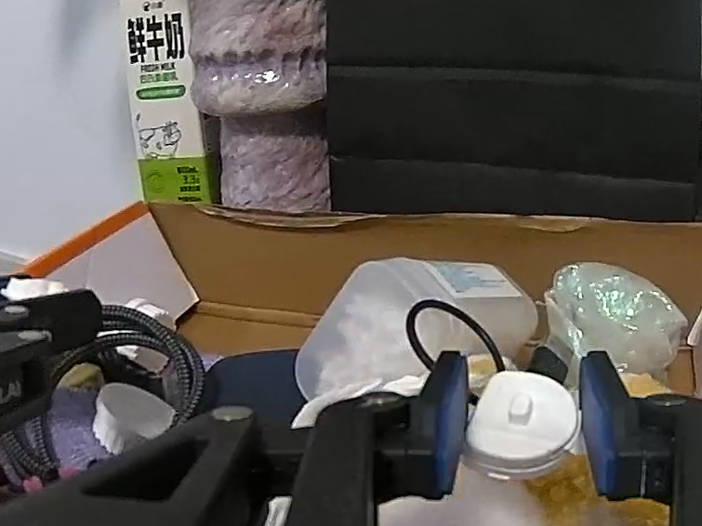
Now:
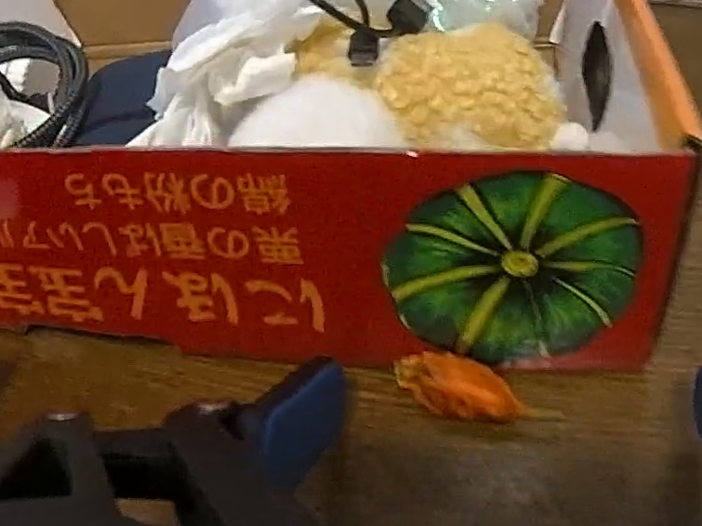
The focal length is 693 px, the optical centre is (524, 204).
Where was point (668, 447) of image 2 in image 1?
out of view
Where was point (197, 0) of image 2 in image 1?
[323, 324]
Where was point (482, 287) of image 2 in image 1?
out of view
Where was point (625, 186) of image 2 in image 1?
out of view
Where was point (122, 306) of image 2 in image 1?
out of view
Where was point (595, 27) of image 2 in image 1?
out of view
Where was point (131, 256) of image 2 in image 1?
out of view
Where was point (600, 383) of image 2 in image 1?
out of view
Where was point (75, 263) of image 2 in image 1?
out of view
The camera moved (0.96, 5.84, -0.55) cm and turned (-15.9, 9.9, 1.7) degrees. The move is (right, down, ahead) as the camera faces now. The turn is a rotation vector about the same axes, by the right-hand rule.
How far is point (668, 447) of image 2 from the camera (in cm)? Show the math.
Same point in image 1: out of view, so can't triangulate
Depth ≈ 16.3 cm
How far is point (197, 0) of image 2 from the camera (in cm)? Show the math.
Same point in image 1: (323, 324)
Lens distortion: too large to triangulate
Depth ≈ 23.2 cm
